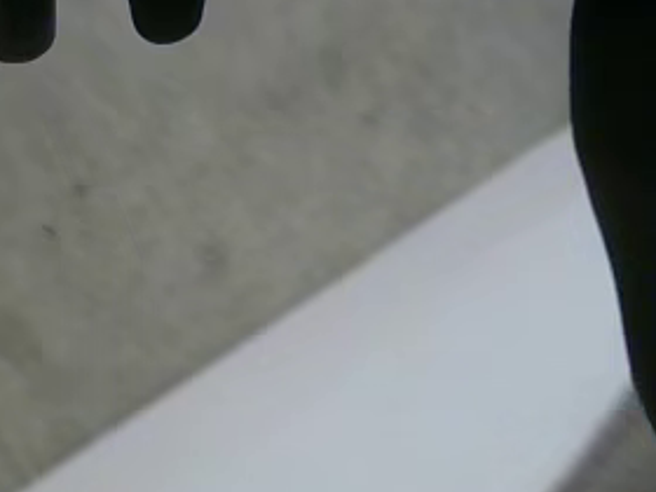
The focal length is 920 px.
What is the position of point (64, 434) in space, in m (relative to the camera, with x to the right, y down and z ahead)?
(-0.192, 0.137, 0.646)

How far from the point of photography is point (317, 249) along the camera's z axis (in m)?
0.795

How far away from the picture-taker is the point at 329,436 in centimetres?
48.1

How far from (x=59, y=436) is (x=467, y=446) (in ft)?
1.149

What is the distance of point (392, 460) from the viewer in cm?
42.4

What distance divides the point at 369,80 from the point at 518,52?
7.50 inches

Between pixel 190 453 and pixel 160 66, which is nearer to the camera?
pixel 190 453

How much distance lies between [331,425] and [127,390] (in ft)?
0.789

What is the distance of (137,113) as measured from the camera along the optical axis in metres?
0.703

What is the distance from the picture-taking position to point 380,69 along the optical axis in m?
0.849

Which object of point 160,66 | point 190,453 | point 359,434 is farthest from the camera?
point 160,66

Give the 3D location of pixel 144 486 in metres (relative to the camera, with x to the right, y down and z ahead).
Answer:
(-0.107, 0.140, 0.520)

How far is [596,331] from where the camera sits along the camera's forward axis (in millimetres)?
472

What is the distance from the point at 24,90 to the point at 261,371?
261 millimetres

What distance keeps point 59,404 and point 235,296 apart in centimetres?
17.1

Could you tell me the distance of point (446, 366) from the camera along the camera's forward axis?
1.668 ft

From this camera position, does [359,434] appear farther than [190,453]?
No

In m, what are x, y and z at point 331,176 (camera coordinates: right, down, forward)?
(0.001, -0.057, 0.809)

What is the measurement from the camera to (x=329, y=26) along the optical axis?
0.818 meters

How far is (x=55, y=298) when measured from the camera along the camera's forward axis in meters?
0.651

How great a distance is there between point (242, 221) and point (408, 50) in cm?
23.7

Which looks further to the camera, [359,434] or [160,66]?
[160,66]

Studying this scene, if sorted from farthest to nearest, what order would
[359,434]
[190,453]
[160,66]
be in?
[160,66], [190,453], [359,434]
